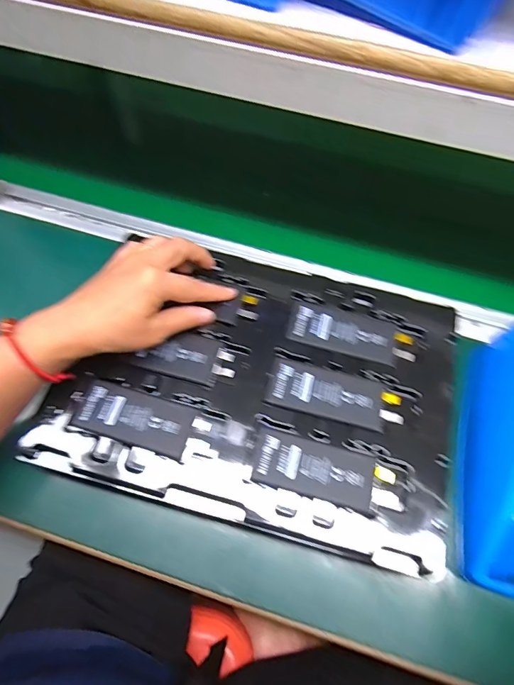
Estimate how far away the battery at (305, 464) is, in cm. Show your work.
Edges: (253, 451), (372, 485)
Physical span ~ 9.7 cm
Apparent span = sqrt((372 - 253)**2 + (485 - 451)**2) = 124 px
Focal length ~ 410 px
Distance = focal length * physical span / apparent span = 410 * 9.7 / 124 = 32.1 cm
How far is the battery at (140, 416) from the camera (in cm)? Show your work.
Edges: (80, 402), (188, 437)
Physical span ~ 9.4 cm
Apparent span = sqrt((188 - 80)**2 + (437 - 402)**2) = 114 px
Distance = focal length * physical span / apparent span = 410 * 9.4 / 114 = 33.8 cm
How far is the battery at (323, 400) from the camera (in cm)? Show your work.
Edges: (269, 378), (381, 408)
Physical span ~ 9.8 cm
Apparent span = sqrt((381 - 269)**2 + (408 - 378)**2) = 116 px
Distance = focal length * physical span / apparent span = 410 * 9.8 / 116 = 34.6 cm
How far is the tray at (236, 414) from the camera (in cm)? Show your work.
Edges: (16, 444), (444, 570)
Physical span ~ 38.5 cm
Apparent span = sqrt((444 - 16)**2 + (570 - 444)**2) = 446 px
Distance = focal length * physical span / apparent span = 410 * 38.5 / 446 = 35.4 cm
